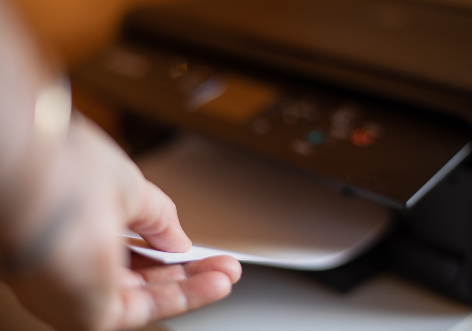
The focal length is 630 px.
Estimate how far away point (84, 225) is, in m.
0.254
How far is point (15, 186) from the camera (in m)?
0.241
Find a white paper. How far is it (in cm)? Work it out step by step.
Position in the image: (258, 209)
Edge pixels: (139, 166), (377, 240)
Apparent span = √((377 - 139)² + (240 - 166)²) = 249 px
Physical span ≈ 18.0 cm
Depth = focal length · physical span / apparent span = 630 · 18.0 / 249 = 45.5 cm
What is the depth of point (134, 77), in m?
0.520
